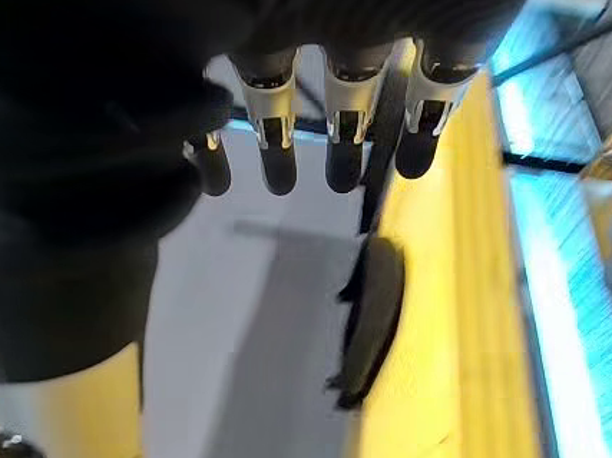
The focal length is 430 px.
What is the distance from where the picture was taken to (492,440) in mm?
276

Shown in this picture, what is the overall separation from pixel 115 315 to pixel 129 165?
0.029m

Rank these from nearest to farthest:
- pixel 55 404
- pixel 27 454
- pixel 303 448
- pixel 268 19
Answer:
1. pixel 268 19
2. pixel 55 404
3. pixel 27 454
4. pixel 303 448

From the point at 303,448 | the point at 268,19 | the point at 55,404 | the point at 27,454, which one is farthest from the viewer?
the point at 303,448

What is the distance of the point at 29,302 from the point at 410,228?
469mm

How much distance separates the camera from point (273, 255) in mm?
1175

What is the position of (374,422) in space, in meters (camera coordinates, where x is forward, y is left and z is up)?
(0.469, -0.076, -0.215)

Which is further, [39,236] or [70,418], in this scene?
[70,418]

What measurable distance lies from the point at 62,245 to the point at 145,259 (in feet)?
0.088

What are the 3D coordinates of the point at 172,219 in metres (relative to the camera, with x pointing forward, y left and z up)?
(0.090, 0.027, 0.002)

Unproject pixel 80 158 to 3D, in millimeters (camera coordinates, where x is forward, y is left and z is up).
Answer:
(67, 34, 11)

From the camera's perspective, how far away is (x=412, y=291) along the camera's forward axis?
17.73 inches

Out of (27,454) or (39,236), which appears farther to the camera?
(27,454)

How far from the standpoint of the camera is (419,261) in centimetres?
45.1

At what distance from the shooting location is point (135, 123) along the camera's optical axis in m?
0.064

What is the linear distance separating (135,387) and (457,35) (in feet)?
0.363

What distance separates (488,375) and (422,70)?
27.1 centimetres

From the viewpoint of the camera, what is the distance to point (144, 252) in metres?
0.089

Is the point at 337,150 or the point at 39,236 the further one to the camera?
the point at 337,150

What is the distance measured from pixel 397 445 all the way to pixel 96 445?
1.091 ft

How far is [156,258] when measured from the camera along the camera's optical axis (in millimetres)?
118

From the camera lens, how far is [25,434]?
0.316ft

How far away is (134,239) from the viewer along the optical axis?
0.079 meters
